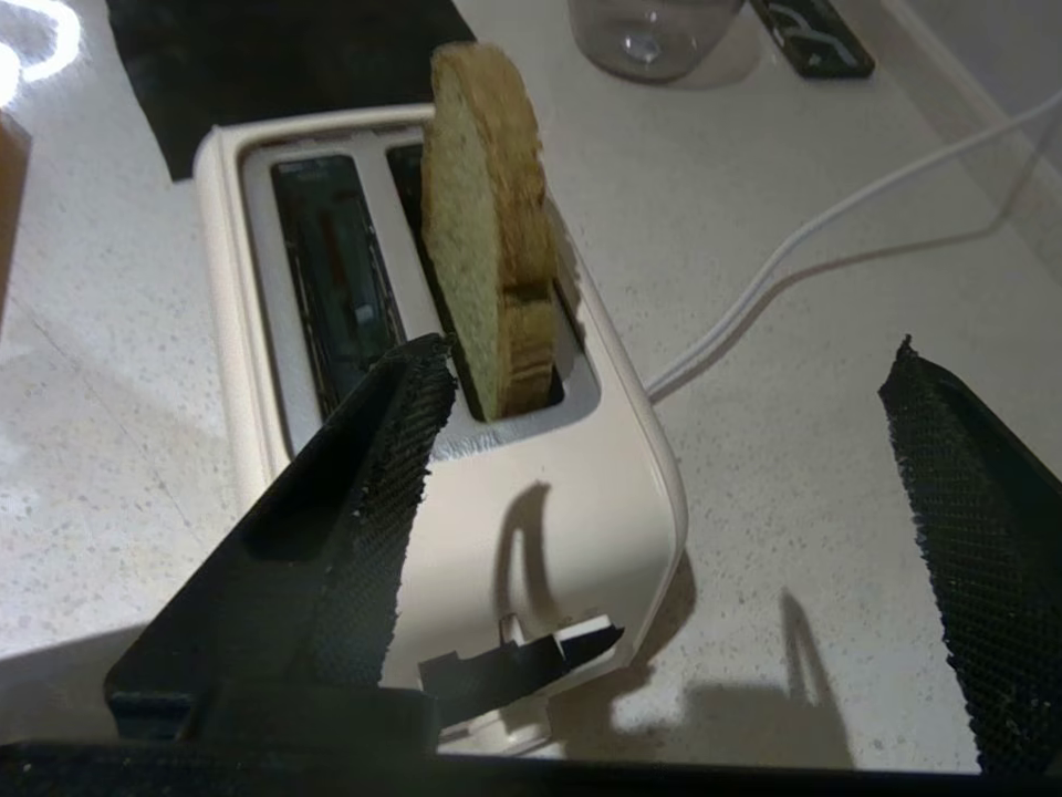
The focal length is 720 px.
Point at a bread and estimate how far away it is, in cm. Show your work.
Pixel: (487, 230)
Edge pixels: (458, 44), (516, 413)
Span in pixels = √((516 − 458)² + (413 − 44)²) = 374 px
Actual span ≈ 10.9 cm
Depth = focal length × actual span / span in pixels = 720 × 10.9 / 374 = 21.0 cm
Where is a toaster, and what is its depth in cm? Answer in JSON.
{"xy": [550, 516], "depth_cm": 20.5}
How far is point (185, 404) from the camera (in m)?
0.391
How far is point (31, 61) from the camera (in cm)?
49.5
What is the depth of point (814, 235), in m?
0.547
